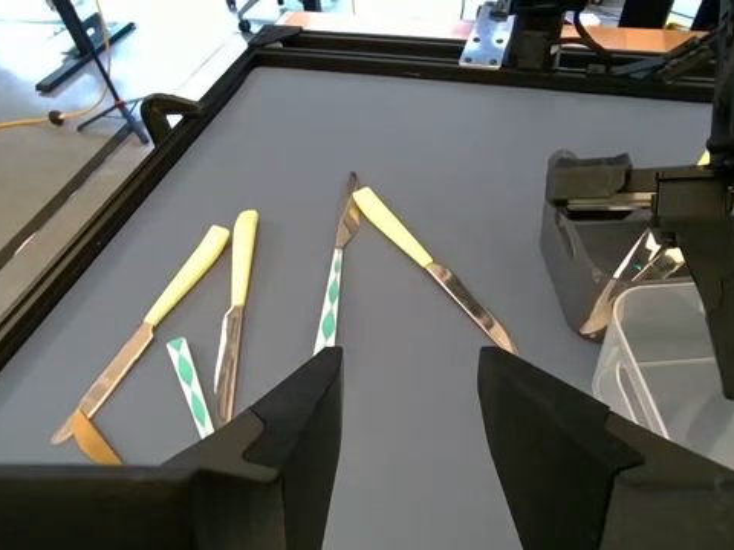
From where the camera sits, does pixel (113, 64) lie nearer than pixel (38, 164)? (yes/no) Answer: No.
Pixel (120, 139) is it farther from camera than pixel (473, 110)? (yes/no) Answer: Yes.
Of pixel (144, 34) and pixel (548, 460), which lies nearer to the camera? Answer: Pixel (548, 460).
Compute the depth of pixel (328, 190) in camera coordinates. Answer: ~0.51m.
Report the point-to-point distance between pixel (548, 460) and pixel (120, 139). Answer: ~2.56m.
Say how far pixel (328, 190) is from pixel (144, 34). Answer: ~3.03m.
